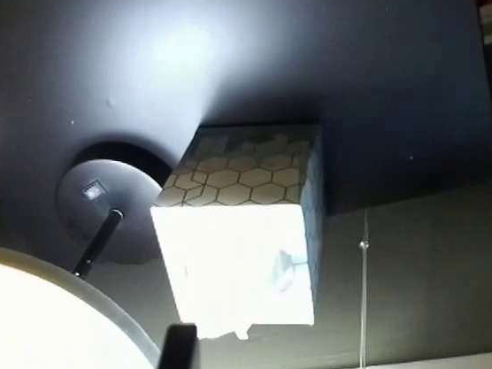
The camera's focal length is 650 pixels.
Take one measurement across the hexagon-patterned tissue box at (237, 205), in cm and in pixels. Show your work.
True size ≈ 17.3 cm
Edge pixels: (234, 128), (243, 337)
Size in pixels = √((243 - 234)² + (337 - 128)²) = 209 px
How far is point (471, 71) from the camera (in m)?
0.497
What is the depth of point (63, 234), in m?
0.667
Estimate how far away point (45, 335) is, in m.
0.361
